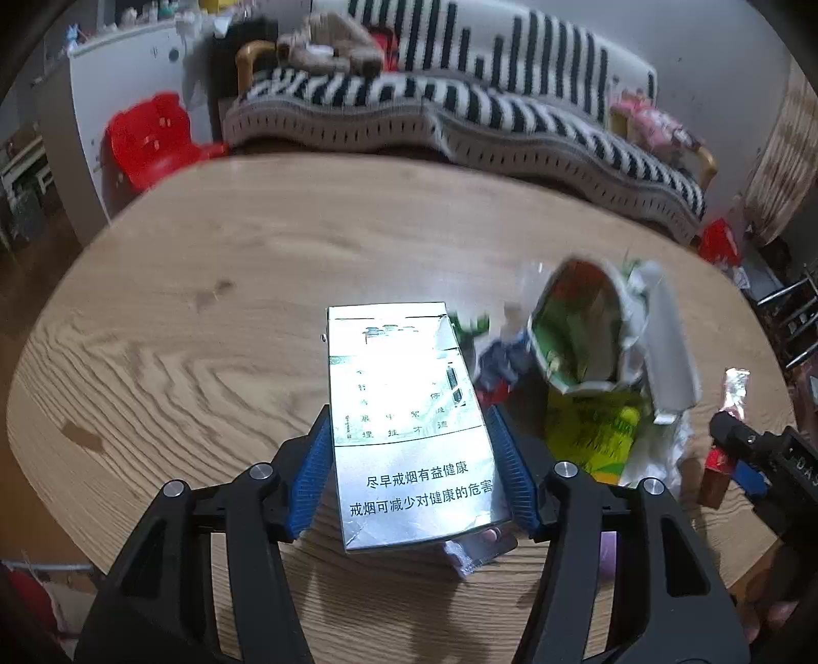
Prompt: Confirm or deny: the silver pack is wider than 9 centimeters.
Response: No

Prompt: What's the camera depth reading for the table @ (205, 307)? No need to be exact.
Response: About 22 centimeters

Prompt: When you look at this picture and think about how far things are from the camera, which would you say is nearer, the striped sofa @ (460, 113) or the silver pack?
Response: The silver pack

